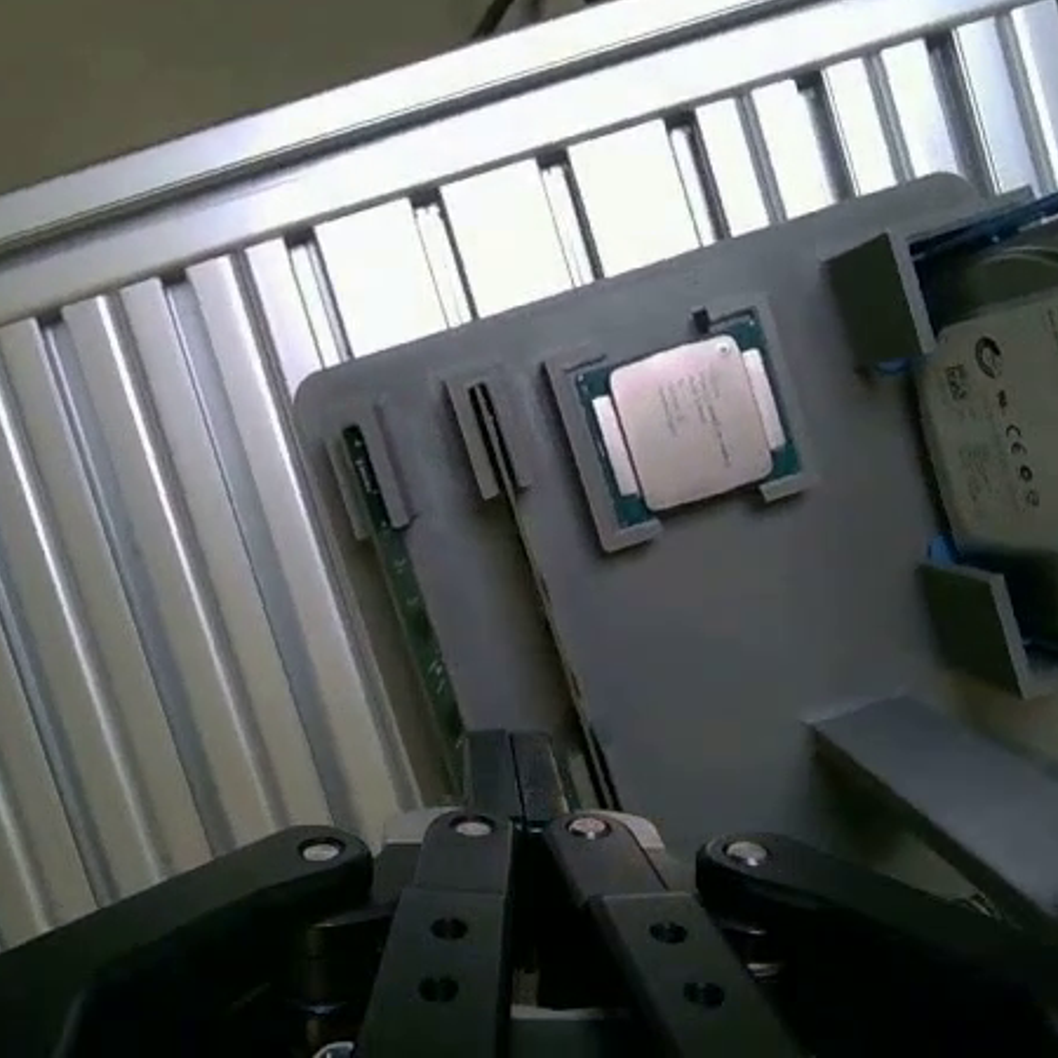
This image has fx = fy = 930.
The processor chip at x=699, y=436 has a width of 3.9 centimeters.
